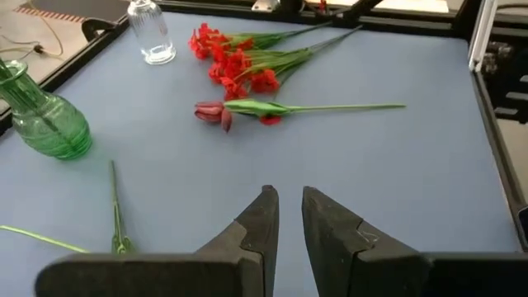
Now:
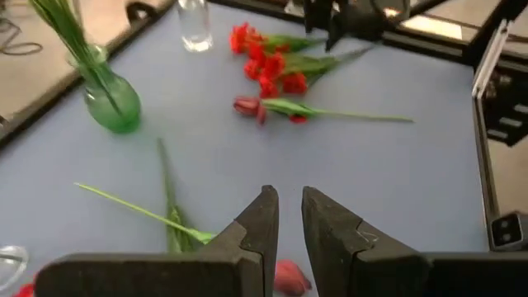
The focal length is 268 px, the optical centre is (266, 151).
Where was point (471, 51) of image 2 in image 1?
[460, 23]
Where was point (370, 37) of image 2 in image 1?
[347, 24]
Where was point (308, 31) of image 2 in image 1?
[278, 26]
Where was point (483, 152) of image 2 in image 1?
[492, 130]
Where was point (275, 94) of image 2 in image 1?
[242, 96]
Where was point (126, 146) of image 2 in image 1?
[73, 174]
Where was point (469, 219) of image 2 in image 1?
[488, 213]
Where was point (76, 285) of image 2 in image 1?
on the gripper
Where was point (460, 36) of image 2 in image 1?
[446, 9]
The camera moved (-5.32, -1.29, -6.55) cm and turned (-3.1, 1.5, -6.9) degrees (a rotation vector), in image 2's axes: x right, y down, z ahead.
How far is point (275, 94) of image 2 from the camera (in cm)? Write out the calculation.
In image 1: (242, 96)
Lens distortion: small
With the camera's turn undone = (242, 96) rotated by (3.1, -1.5, 6.9) degrees = (242, 78)
Disparity in x = 242 − 275 = -33 px
Pixels from centre = 242 − 266 = -24 px
Depth = (focal length × move right − pixels from centre × move ahead) / disparity = (268 × (-5.32) − (-24) × (-6.55)) / (-33) = (-1425.76 − 157.2) / (-33) = -1582.96 / (-33) = 48.0 cm
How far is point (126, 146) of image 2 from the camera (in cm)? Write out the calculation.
In image 1: (73, 174)
Lens distortion: small
With the camera's turn undone = (73, 174) rotated by (3.1, -1.5, 6.9) degrees = (62, 136)
Disparity in x = 62 − 126 = -64 px
Pixels from centre = 62 − 266 = -204 px
Depth = (focal length × move right − pixels from centre × move ahead) / disparity = (268 × (-5.32) − (-204) × (-6.55)) / (-64) = (-1425.76 − 1336.2) / (-64) = -2761.96 / (-64) = 43.2 cm
